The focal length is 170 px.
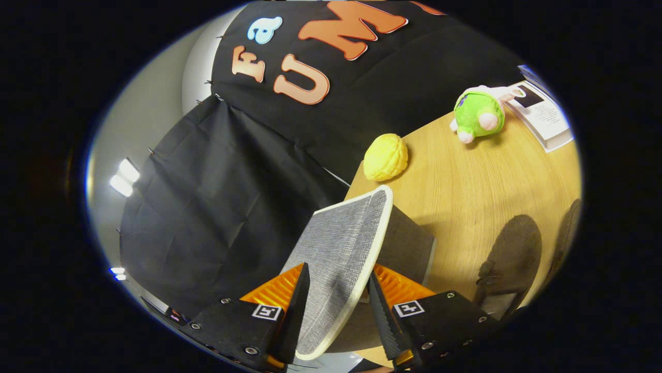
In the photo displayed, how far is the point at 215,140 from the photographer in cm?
91.9

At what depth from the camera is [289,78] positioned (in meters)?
0.630

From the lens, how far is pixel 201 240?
732 mm

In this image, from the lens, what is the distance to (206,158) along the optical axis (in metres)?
0.887

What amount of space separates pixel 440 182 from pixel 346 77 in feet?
1.890

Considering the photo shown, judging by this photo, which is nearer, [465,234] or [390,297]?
[390,297]

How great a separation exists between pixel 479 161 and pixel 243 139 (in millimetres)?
1206

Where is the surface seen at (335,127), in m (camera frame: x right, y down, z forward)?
(-0.001, -0.389, 0.815)

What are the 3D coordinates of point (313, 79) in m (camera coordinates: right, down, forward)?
(-0.101, -0.587, 0.593)

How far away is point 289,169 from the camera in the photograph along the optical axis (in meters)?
0.982

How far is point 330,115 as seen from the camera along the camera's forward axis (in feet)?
2.505

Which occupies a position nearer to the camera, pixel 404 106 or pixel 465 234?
pixel 465 234

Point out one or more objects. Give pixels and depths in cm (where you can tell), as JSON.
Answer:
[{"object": "wooden table", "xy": [465, 191], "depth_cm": 25.5}, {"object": "grey box lid", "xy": [343, 259]}]

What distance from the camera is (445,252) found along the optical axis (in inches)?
8.71

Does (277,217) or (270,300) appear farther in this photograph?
(277,217)

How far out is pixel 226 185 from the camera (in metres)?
0.877

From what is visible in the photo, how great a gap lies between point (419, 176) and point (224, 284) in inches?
45.47

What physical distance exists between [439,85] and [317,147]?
793 millimetres
